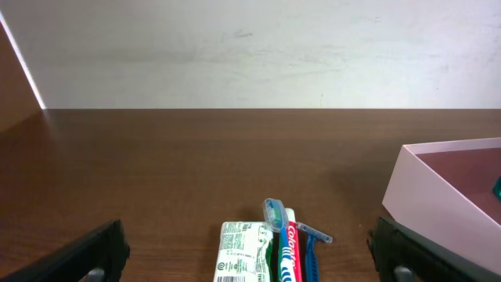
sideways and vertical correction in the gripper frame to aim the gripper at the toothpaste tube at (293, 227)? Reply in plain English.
To center the toothpaste tube at (293, 227) on the tool axis, the gripper moves 4.7 cm to the right and 13.6 cm down.
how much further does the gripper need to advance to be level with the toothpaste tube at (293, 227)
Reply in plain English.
Approximately 14.0 cm.
